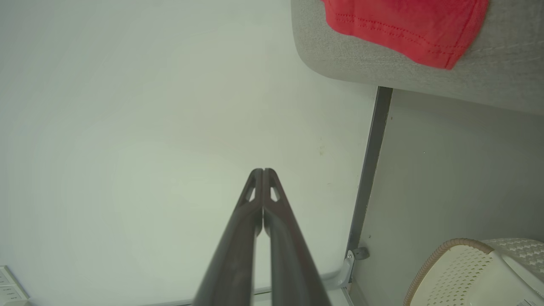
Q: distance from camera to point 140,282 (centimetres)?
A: 80.6
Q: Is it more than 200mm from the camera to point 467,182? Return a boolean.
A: True
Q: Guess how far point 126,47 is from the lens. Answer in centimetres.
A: 46.1
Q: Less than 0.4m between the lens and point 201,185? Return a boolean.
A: False
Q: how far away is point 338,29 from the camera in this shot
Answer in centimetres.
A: 17.3
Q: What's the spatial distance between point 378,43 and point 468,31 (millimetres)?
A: 57
